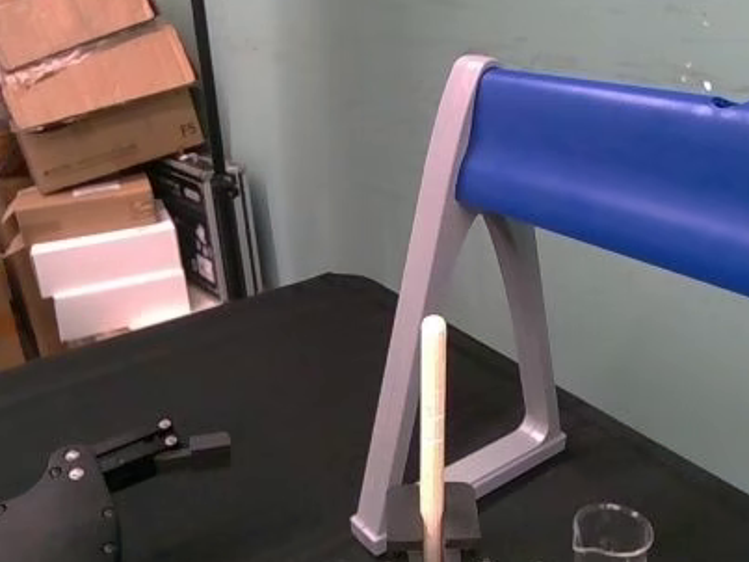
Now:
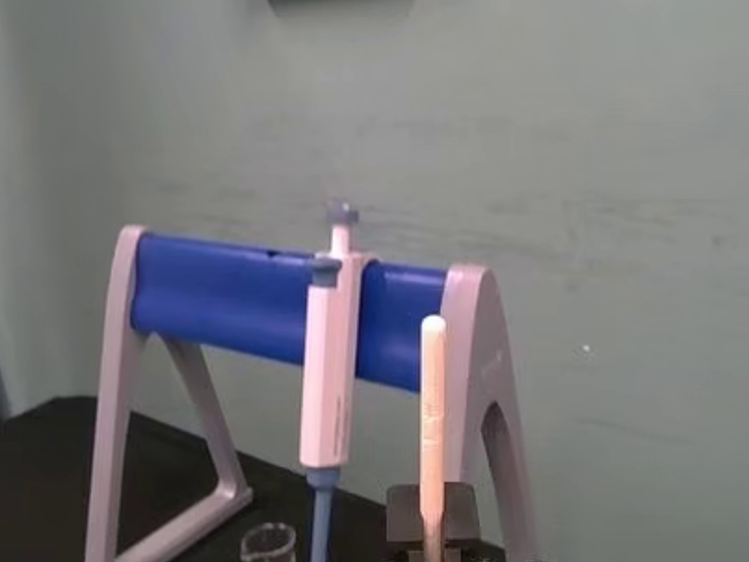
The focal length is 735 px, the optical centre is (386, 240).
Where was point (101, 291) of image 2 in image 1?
[379, 164]
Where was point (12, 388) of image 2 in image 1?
[282, 253]
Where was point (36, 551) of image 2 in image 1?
[302, 454]
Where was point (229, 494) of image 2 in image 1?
[538, 436]
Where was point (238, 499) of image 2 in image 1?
[548, 445]
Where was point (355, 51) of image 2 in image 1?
out of view
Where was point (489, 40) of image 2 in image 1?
out of view
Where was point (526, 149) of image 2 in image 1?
out of view
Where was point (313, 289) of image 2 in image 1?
out of view
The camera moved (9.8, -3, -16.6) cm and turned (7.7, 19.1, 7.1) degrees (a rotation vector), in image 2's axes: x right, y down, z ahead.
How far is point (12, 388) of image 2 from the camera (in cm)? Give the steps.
In image 1: (282, 253)
Lens distortion: small
With the camera's turn undone = (282, 253) rotated by (-7.7, -19.1, -7.1) degrees = (15, 392)
Parallax in y = 392 - 388 = 4 px, too small to triangulate
Depth ≈ 163.6 cm
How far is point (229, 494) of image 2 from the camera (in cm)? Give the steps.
In image 1: (538, 436)
Lens distortion: small
With the camera's turn undone = (538, 436) rotated by (-7.7, -19.1, -7.1) degrees = (322, 536)
Parallax in x = 322 - 229 = 93 px
Pixels from centre = 322 - 386 = -64 px
Depth = (focal length × move right - pixels from centre × move ahead) / parallax = (735 × 9.8 - (-64) × (-16.6)) / 93 = (7203 - 1062.4) / 93 = 6140.6 / 93 = 66.0 cm
